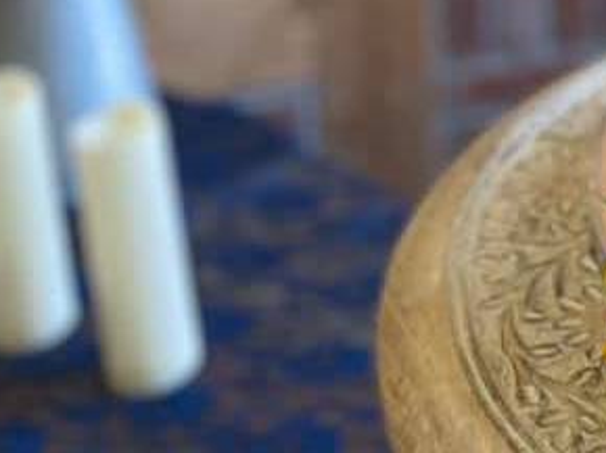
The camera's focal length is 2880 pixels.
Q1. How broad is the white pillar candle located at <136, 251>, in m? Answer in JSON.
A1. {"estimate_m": 0.063}

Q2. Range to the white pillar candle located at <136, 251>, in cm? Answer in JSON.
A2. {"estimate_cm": 176.1}

